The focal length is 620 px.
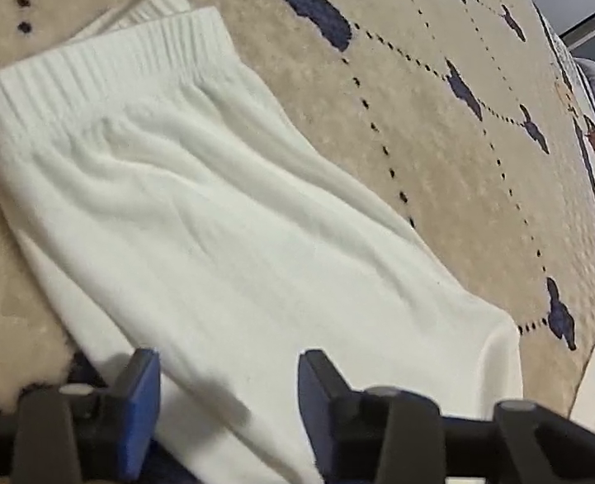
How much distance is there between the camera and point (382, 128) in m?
0.350

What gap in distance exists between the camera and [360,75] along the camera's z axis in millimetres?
360

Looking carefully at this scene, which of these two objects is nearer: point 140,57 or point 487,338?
point 140,57

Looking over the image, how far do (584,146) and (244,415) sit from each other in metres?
0.894

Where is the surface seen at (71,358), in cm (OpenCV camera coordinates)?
(-5.9, 3.1, 15.3)

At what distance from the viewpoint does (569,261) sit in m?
0.557

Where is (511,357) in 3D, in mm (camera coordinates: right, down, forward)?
(113, 60, 308)

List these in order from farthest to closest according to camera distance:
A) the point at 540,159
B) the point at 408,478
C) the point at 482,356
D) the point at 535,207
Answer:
the point at 540,159
the point at 535,207
the point at 482,356
the point at 408,478

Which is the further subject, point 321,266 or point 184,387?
point 321,266

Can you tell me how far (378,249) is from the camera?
0.254 metres

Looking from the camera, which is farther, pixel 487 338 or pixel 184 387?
pixel 487 338

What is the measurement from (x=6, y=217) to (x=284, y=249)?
100mm

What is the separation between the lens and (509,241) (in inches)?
17.56

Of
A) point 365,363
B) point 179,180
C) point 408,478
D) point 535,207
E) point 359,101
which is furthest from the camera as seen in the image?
point 535,207

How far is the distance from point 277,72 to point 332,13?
0.107 m

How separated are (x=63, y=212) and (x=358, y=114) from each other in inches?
8.20

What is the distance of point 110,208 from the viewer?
0.565 ft

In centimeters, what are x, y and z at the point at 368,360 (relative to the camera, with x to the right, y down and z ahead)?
(2.6, 4.3, 22.3)

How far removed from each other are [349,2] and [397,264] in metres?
0.229

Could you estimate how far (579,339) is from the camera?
1.621 feet

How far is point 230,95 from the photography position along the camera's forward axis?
0.710 ft

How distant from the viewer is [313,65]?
1.055 feet
